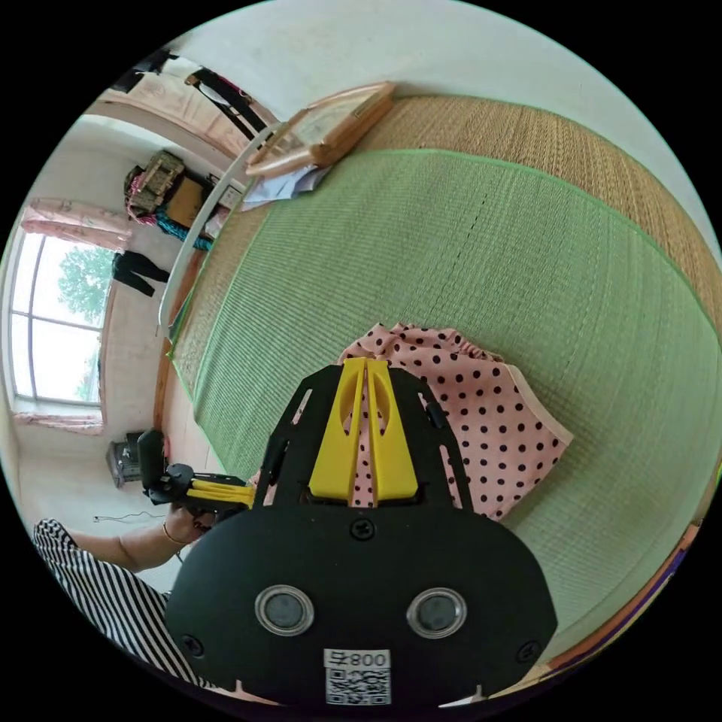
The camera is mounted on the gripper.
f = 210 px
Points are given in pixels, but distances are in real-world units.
Quick check: how far is point (238, 320) from point (426, 279)?
It's about 14.3 inches.
Is the distance from the camera to point (354, 292) greater than the distance to point (276, 371)? (yes/no)
No
Taking point (426, 279) as the closer one, how much farther is point (238, 320)?
Something like 6.2 inches.
I want to know how far point (489, 295) is from the camera.
It's about 7.4 inches away.
